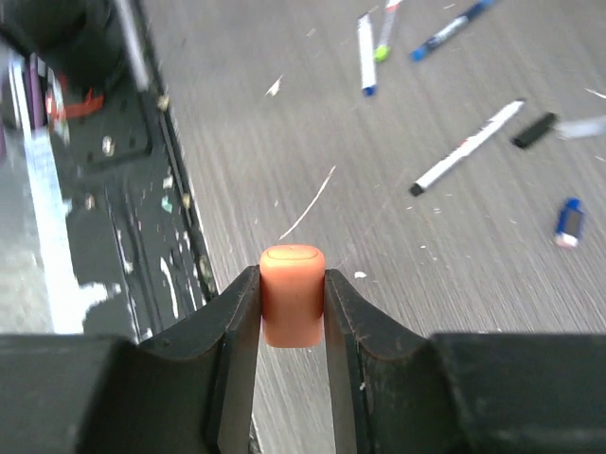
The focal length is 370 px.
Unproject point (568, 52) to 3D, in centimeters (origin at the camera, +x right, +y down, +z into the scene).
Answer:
(24.8, -16.4, 33.7)

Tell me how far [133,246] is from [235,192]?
0.326ft

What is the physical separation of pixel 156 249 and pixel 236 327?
0.257 metres

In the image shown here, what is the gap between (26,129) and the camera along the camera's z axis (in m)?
0.353

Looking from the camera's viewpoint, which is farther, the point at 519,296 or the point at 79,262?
the point at 79,262

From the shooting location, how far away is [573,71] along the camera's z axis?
13.09 inches

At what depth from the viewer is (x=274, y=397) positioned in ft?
0.942

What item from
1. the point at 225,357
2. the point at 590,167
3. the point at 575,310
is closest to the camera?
the point at 225,357

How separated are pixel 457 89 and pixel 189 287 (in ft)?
0.967

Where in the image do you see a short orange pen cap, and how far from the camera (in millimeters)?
[293, 296], 132 millimeters

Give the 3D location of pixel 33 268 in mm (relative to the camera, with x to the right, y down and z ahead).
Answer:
(-230, 32, 320)

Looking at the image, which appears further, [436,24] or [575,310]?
[436,24]

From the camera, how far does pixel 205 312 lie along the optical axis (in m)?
0.095

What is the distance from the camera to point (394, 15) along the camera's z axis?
353 millimetres

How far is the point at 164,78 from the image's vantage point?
358 mm

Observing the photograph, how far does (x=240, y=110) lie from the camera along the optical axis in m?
0.345

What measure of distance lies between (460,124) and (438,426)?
13.39 inches

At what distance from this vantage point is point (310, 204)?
0.320 m
